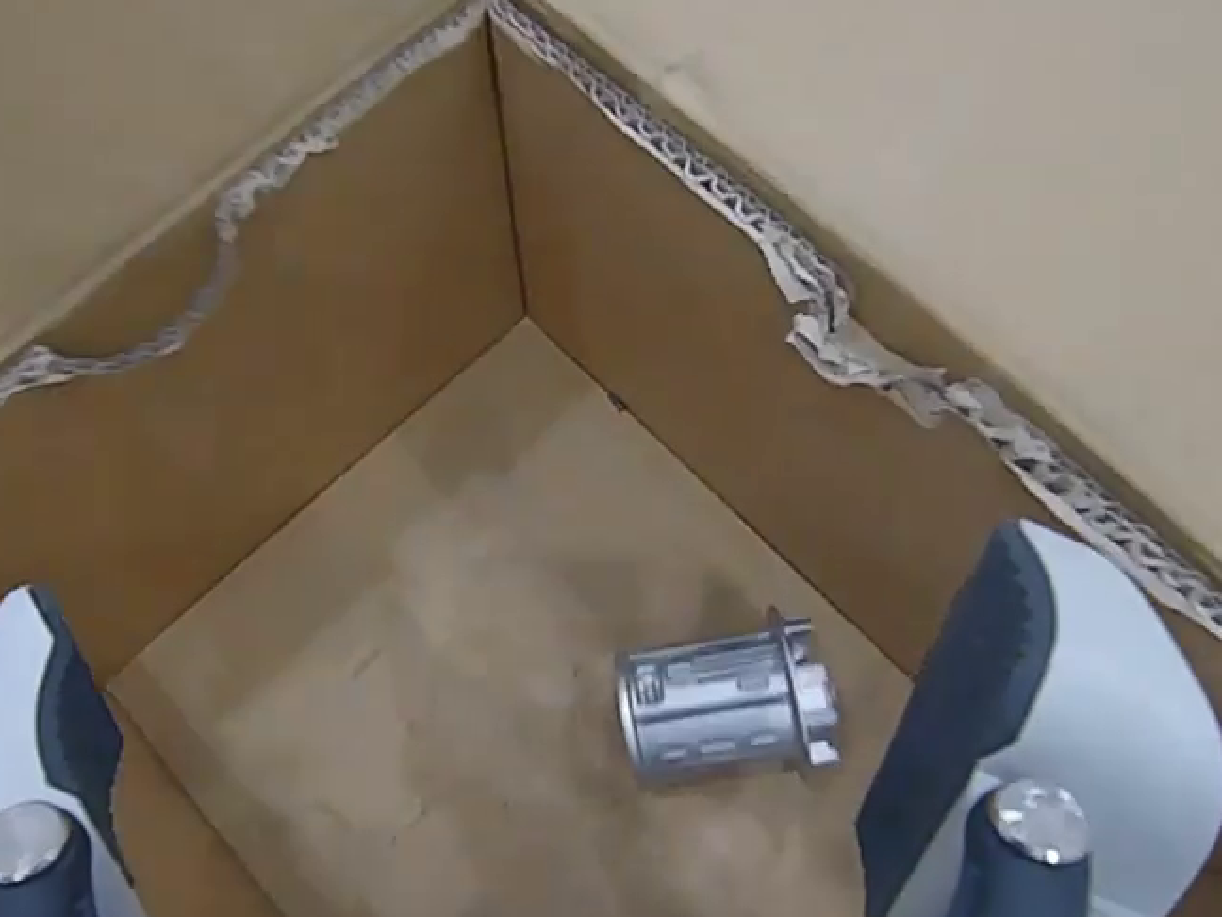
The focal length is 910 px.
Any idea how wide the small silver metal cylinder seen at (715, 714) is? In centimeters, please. roughly 4.2 cm
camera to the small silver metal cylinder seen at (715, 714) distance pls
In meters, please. roughly 0.291 m
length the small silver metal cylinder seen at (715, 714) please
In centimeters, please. roughly 6.9 cm
